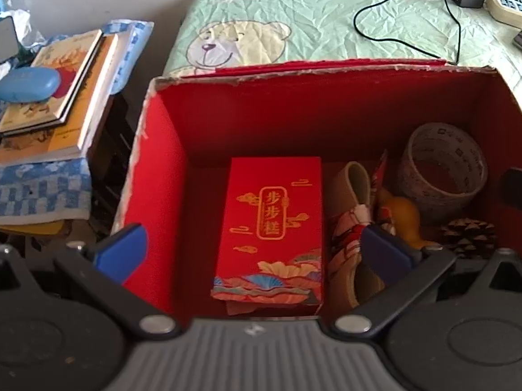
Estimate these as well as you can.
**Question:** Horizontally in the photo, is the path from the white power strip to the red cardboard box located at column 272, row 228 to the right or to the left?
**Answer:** left

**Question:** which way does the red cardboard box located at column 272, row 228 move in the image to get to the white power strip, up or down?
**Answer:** up

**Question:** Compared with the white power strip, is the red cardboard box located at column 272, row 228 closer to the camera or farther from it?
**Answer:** closer

